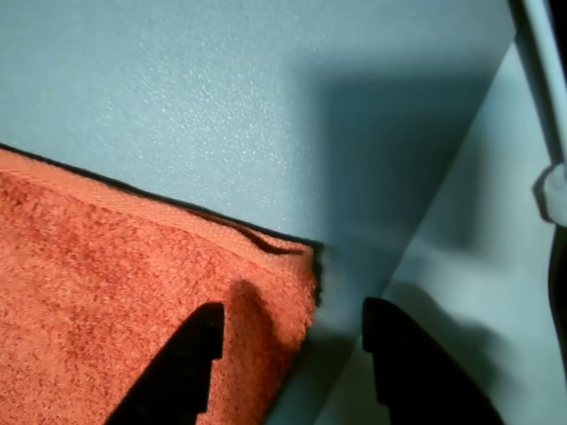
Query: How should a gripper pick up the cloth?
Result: Pinch it gently by the corner and lift slowly so that it doesn't slip or snag.
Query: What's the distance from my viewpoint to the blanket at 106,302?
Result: 150 millimetres
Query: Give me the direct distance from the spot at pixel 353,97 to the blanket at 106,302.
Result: 83 millimetres
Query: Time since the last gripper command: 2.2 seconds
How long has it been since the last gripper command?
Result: It has been 2.2 seconds since the last gripper command.
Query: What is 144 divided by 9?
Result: 144 divided by 9 is 16.
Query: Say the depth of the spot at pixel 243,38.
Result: 139 millimetres
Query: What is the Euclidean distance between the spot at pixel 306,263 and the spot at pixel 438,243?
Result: 34 millimetres
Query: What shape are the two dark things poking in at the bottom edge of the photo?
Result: Narrow, tapered prongs with blunt tips
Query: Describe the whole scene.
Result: An orange, towel-like cloth with a hemmed edge lies on a smooth blue-grey surface, with one corner near the middle of the view. Two dark gripper fingers reach in from the bottom, close to that corner. A dark, curved object is partly visible along the right edge, and soft shadows fall across the surface.
